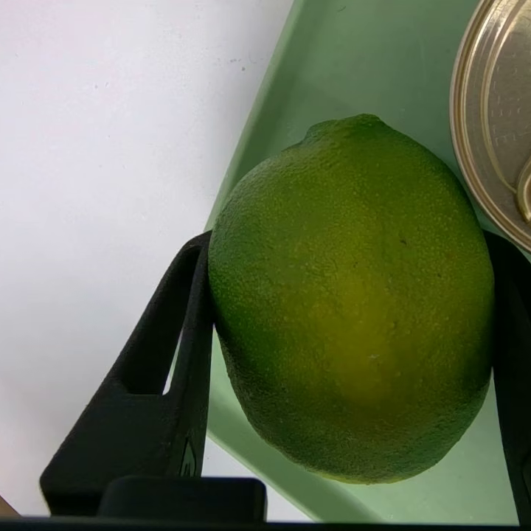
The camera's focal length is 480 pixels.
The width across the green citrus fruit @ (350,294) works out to 58 mm.
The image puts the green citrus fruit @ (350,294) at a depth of 86 mm.
